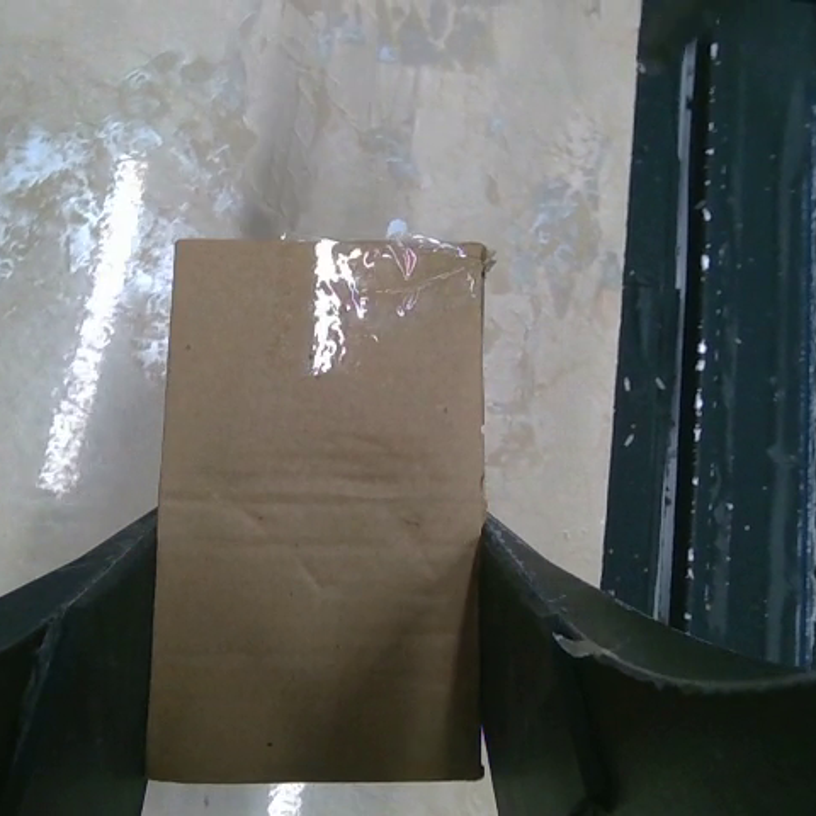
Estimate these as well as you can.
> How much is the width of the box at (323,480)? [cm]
about 6.0 cm
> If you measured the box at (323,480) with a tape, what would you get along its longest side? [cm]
about 10.1 cm
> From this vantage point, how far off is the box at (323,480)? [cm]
about 12.4 cm
